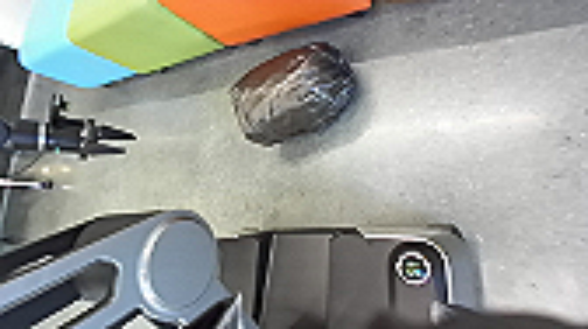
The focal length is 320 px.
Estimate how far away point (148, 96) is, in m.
1.67
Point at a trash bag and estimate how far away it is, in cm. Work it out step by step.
Location: (295, 96)
Edge pixels: (238, 122), (348, 67)
Span in the image = sqrt((348 - 238)^2 + (122 - 67)^2) = 123 px
Physical span ≈ 34.8 cm
Distance = focal length * physical span / span in the image = 320 * 34.8 / 123 = 90.5 cm
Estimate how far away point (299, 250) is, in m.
0.75
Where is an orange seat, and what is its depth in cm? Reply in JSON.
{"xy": [264, 15], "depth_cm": 98.4}
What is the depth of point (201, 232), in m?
0.39
